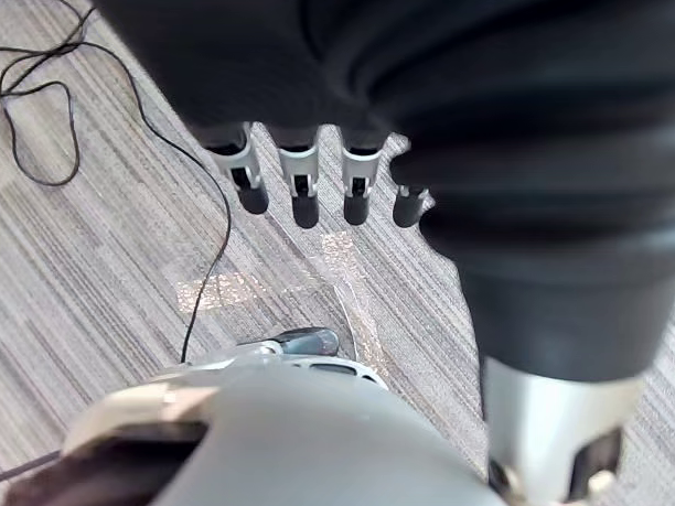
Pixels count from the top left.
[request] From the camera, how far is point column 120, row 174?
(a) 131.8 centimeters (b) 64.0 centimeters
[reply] (b)
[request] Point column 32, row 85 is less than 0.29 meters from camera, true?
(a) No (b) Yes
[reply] (a)
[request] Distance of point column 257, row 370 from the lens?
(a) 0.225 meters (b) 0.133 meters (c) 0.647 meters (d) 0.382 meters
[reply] (b)
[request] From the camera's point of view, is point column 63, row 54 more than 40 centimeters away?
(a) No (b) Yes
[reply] (b)
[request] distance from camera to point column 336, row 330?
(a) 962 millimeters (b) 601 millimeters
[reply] (b)
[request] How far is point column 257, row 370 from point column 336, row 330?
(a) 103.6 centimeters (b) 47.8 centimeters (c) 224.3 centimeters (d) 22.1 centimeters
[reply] (b)
